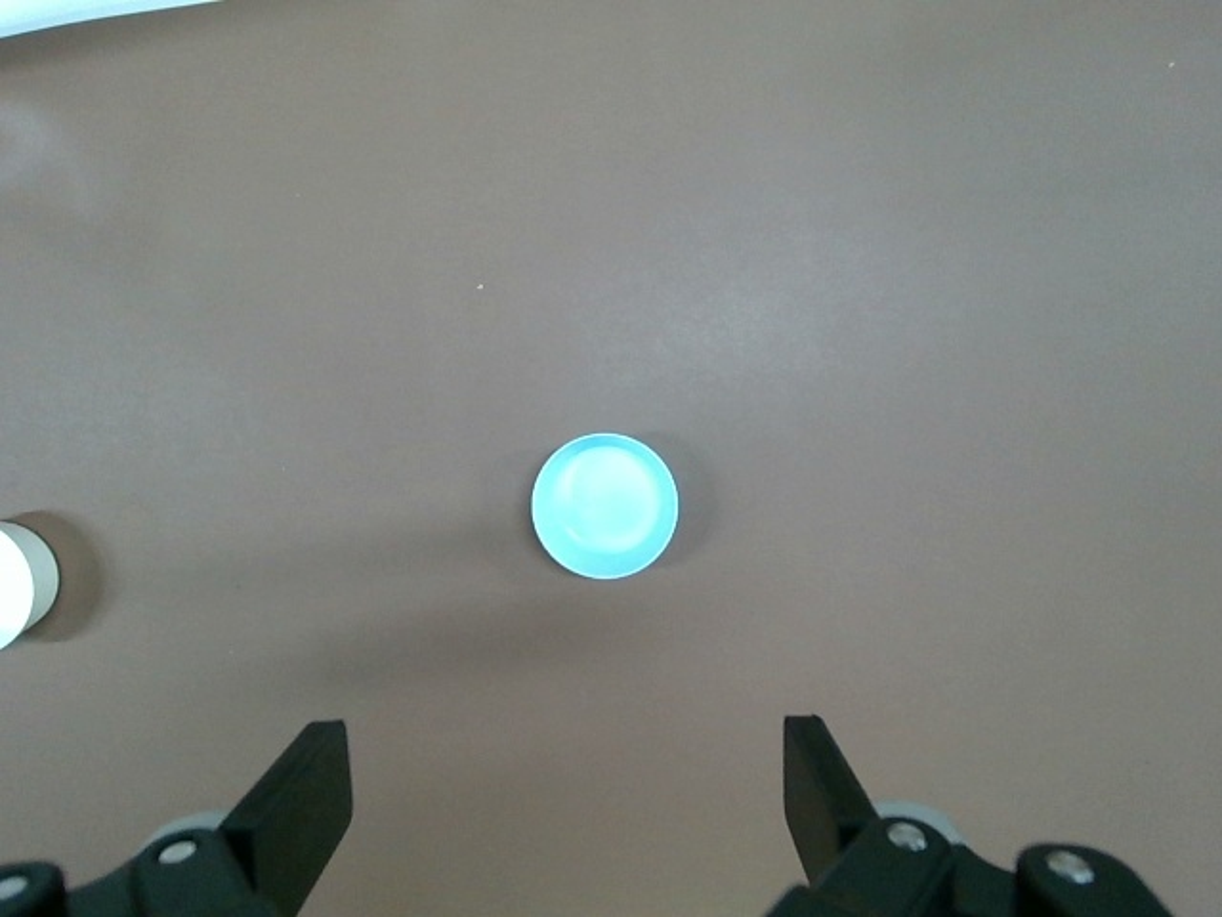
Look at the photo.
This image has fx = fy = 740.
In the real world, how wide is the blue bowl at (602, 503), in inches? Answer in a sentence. The blue bowl at (602, 503) has a width of 5.0 inches.
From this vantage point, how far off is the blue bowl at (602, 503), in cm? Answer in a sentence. The range from the camera to the blue bowl at (602, 503) is 64.4 centimeters.
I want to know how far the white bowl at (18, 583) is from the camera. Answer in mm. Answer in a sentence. From the viewpoint of this photo, the white bowl at (18, 583) is 614 millimeters away.
